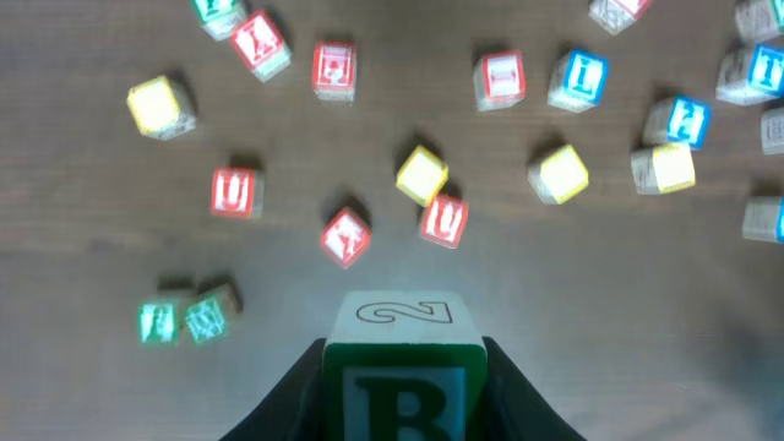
If I drag the green-faced cube at [211, 314] straight away from the yellow cube at [423, 175], which way does it move in the image, left or right?
left
If this photo were flipped vertically, which side of the green-faced cube at [211, 314] would the yellow cube at [423, 175] appear on, right or left?
right
